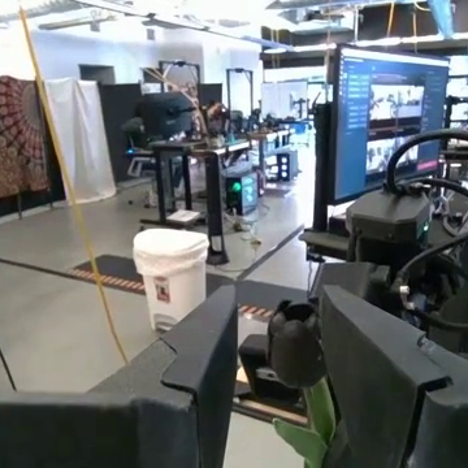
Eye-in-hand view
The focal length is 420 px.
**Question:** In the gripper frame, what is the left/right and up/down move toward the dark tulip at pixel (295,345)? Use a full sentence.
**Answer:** The in-plane displacement from the gripper axis to the dark tulip at pixel (295,345) amounts to 0.016 metres right and 0.072 metres down.

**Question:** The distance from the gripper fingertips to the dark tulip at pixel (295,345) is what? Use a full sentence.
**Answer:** The distance from the fingertips to the dark tulip at pixel (295,345) is 0.116 metres.

